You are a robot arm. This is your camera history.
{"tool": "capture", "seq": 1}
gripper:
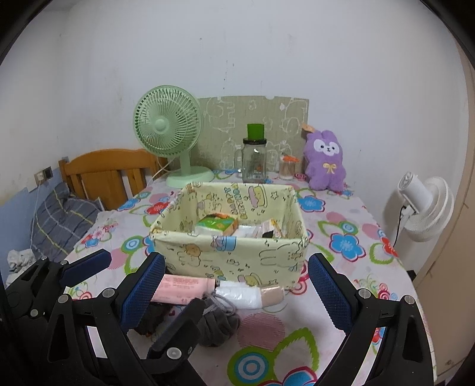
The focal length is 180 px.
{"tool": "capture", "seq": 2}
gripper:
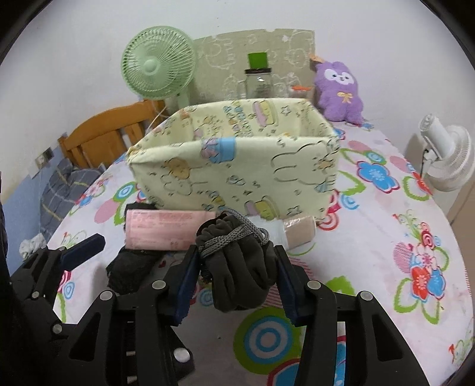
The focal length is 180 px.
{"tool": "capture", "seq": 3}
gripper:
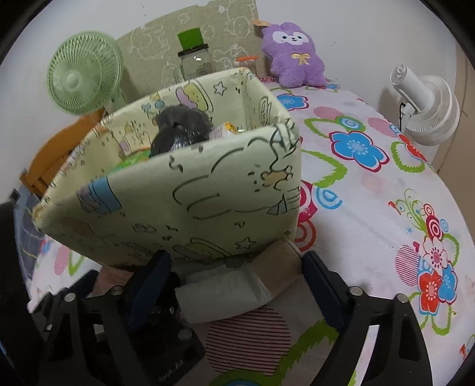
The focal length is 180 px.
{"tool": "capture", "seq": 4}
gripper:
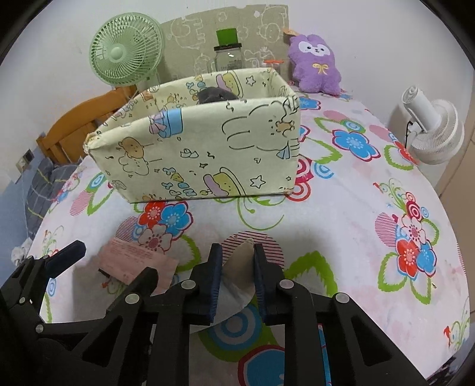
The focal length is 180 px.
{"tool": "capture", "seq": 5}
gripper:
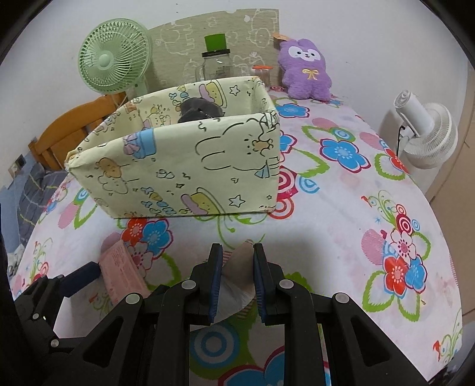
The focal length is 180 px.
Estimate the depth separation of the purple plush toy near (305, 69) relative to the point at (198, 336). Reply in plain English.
The depth of the purple plush toy near (305, 69) exceeds that of the point at (198, 336) by 9.4 in.
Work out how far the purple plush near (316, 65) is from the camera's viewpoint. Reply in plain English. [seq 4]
The distance between the lens and the purple plush near (316, 65) is 13.2 in.
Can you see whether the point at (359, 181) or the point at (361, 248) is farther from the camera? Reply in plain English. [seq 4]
Of the point at (359, 181) and the point at (361, 248), the more remote from the camera is the point at (359, 181).
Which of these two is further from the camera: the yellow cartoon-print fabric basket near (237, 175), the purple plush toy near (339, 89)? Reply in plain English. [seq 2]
Comparing the yellow cartoon-print fabric basket near (237, 175) with the purple plush toy near (339, 89), the object at greater depth is the purple plush toy.
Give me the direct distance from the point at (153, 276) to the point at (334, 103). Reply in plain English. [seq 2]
distance from the point at (153, 276) to the point at (334, 103) is roughly 20.8 in
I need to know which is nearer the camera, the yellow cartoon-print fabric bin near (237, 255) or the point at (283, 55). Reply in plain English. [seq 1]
Of the yellow cartoon-print fabric bin near (237, 255) and the point at (283, 55), the shallower in depth is the yellow cartoon-print fabric bin near (237, 255).
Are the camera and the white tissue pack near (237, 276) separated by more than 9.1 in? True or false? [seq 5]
false
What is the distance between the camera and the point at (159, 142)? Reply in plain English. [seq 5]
The estimated depth of the point at (159, 142) from the camera is 4.3 in.
